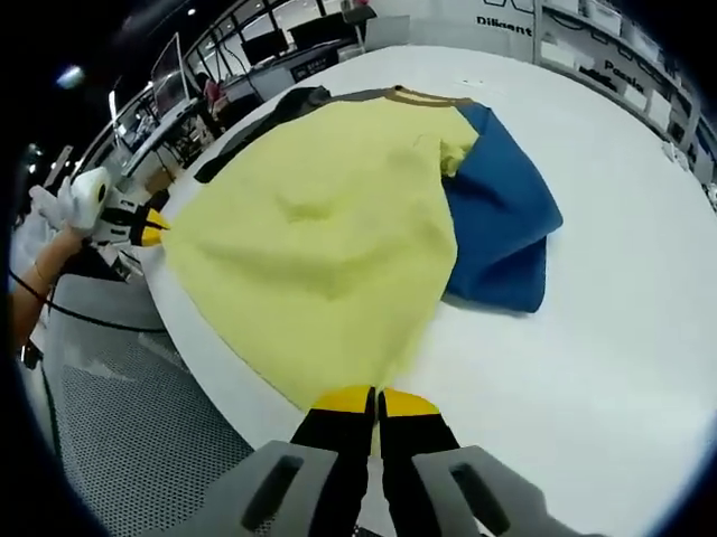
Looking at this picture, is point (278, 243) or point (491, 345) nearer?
point (491, 345)

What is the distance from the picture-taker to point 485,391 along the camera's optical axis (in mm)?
111

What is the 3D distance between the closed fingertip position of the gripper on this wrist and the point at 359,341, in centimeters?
2.8

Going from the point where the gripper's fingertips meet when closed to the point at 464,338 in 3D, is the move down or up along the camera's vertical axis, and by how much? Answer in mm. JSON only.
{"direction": "up", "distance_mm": 22}

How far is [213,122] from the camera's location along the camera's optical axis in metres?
0.531

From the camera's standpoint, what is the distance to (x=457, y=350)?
125 mm

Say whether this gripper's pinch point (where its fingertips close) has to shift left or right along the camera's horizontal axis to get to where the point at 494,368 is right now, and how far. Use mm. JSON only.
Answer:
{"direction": "right", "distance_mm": 58}

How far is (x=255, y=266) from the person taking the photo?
0.558 ft

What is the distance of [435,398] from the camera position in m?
0.115

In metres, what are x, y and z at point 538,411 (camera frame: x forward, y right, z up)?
(0.097, 0.097, -0.076)

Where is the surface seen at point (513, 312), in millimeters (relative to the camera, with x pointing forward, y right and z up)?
(127, 87, -20)

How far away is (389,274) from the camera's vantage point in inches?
5.51

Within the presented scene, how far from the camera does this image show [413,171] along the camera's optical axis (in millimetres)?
166

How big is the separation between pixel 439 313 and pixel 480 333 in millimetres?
28

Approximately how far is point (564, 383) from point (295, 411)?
16.8 centimetres

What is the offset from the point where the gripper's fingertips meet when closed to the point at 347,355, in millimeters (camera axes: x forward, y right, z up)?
(0, -25, 13)

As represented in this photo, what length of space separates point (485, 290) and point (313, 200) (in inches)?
5.96

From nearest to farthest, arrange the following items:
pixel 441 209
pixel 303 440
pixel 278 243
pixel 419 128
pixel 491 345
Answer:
pixel 303 440 < pixel 491 345 < pixel 441 209 < pixel 278 243 < pixel 419 128

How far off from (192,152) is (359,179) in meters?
4.043

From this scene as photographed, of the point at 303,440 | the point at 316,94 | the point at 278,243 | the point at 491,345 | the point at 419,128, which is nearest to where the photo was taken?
the point at 303,440

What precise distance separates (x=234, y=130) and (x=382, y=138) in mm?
416

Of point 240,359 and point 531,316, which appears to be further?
point 240,359

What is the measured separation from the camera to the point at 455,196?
17.0 centimetres

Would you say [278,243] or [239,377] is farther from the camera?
[278,243]

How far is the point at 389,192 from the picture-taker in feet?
0.555

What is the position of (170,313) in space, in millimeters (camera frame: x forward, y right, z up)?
(185, -218, -36)

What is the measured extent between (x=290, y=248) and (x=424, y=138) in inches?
6.35
